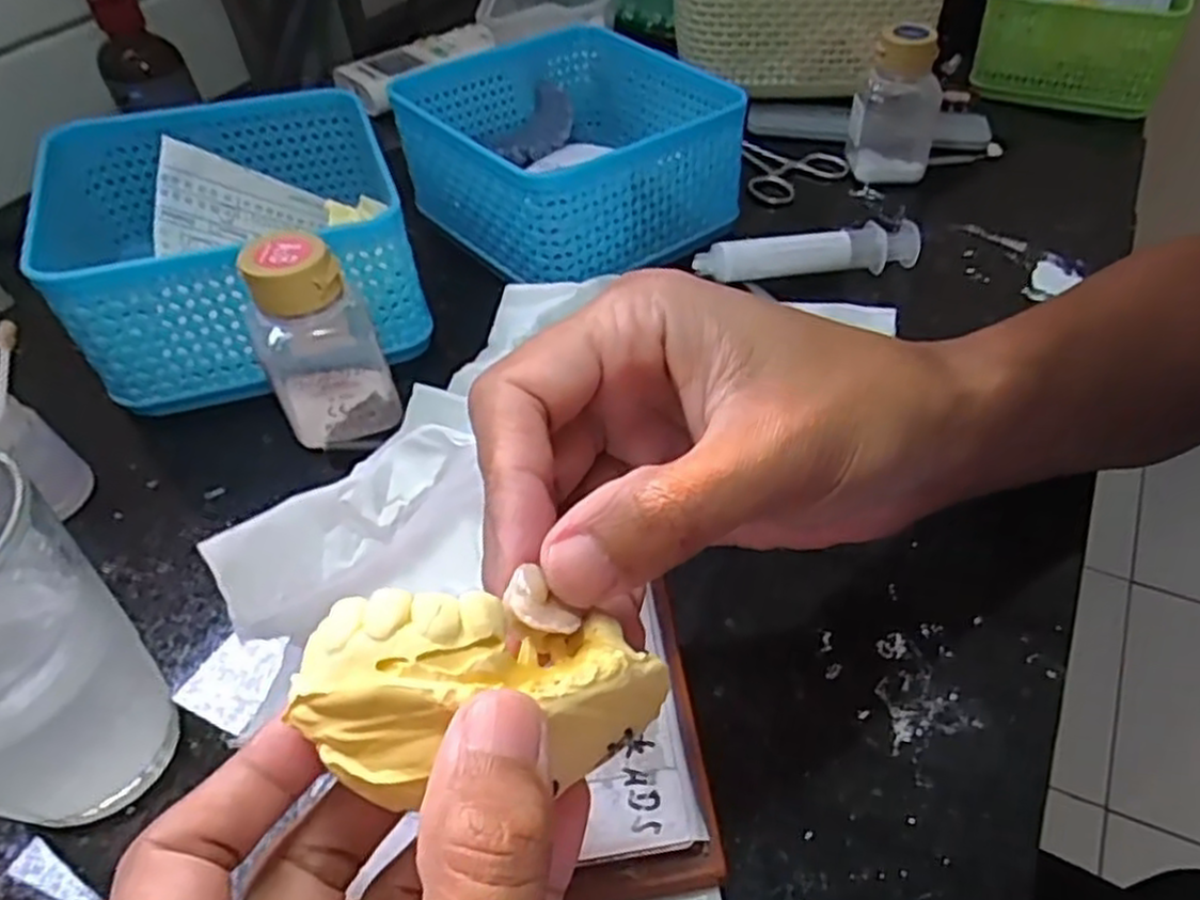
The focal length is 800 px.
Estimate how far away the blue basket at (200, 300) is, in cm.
34.3
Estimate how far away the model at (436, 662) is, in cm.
14.7
